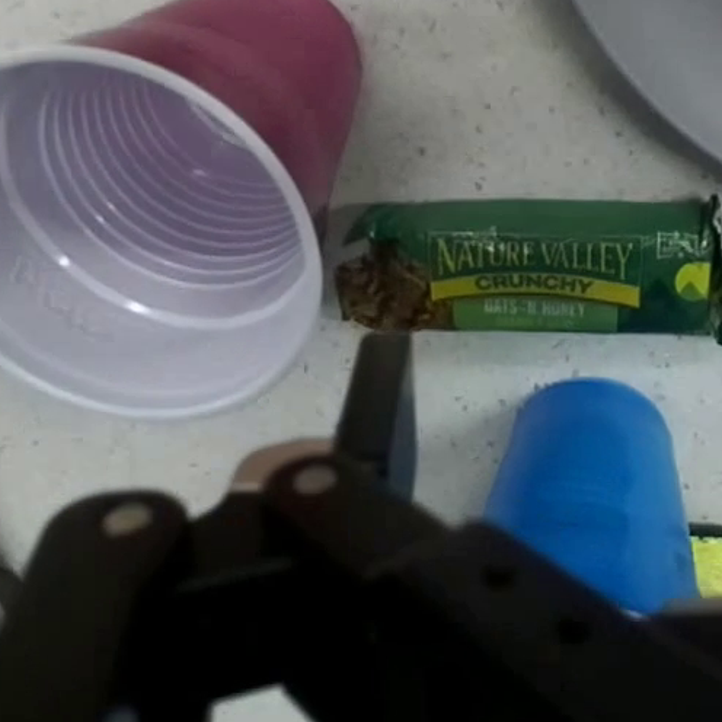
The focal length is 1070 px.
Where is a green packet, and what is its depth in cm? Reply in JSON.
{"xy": [486, 262], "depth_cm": 33.1}
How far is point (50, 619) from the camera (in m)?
0.094
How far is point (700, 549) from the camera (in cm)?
38.8
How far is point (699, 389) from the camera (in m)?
0.367
